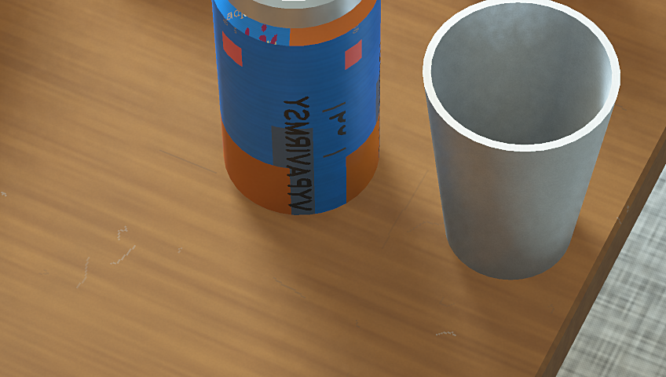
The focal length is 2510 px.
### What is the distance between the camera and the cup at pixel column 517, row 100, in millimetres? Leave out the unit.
974

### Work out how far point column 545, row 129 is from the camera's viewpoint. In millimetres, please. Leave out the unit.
981

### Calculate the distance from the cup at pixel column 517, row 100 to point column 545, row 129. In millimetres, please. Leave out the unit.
17

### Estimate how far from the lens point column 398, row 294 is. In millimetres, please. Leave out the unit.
979

